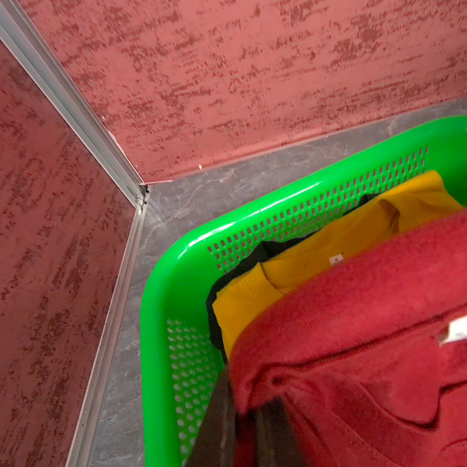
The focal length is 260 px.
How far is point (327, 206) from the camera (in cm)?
27.9
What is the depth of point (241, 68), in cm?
40.2
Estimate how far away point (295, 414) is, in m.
0.092
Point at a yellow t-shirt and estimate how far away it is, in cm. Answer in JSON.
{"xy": [420, 201], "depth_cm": 26.7}
